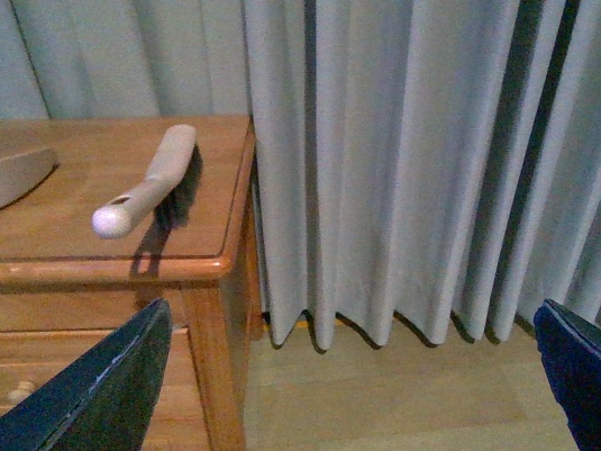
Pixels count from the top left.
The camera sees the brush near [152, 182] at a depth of fifteen inches.
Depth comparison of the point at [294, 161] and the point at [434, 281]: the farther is the point at [434, 281].
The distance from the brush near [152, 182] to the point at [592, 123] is twenty-nine inches.
